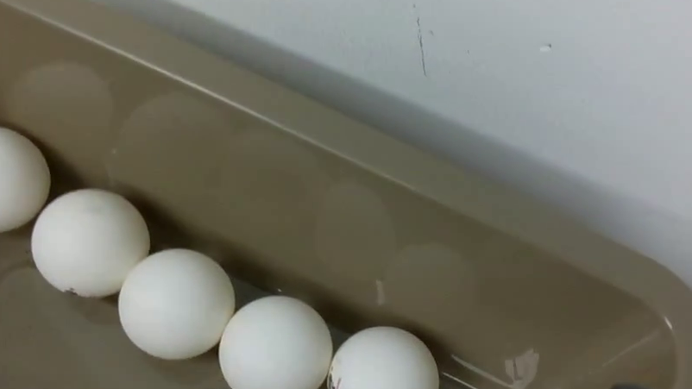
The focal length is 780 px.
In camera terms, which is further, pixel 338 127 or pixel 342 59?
pixel 342 59

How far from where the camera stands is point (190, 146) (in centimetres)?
26.7

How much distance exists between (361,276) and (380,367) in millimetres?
40

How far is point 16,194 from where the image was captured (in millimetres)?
291

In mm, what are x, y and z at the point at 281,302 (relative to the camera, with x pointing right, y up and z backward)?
(-23, -38, -275)

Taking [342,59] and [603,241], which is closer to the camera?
[603,241]

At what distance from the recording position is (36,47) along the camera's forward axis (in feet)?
0.858

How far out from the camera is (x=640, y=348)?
0.231 metres

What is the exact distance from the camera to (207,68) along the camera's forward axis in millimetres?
242

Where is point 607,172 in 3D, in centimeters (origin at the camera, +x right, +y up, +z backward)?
(9.3, 0.8, -27.4)

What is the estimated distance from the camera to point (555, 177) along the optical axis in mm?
288

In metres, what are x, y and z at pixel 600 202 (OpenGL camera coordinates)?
(0.096, -0.003, -0.289)

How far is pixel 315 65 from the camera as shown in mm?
291

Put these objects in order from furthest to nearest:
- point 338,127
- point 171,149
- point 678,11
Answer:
1. point 171,149
2. point 338,127
3. point 678,11

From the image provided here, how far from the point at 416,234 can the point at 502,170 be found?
0.064 meters

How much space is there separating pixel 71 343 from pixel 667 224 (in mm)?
226

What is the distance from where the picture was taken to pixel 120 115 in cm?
27.2

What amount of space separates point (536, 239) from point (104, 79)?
0.145 meters

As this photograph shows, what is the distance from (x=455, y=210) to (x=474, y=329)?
0.070 metres

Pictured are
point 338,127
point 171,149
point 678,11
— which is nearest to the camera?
point 678,11

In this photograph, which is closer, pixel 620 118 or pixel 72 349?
pixel 620 118

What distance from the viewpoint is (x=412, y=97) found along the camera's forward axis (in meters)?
0.283
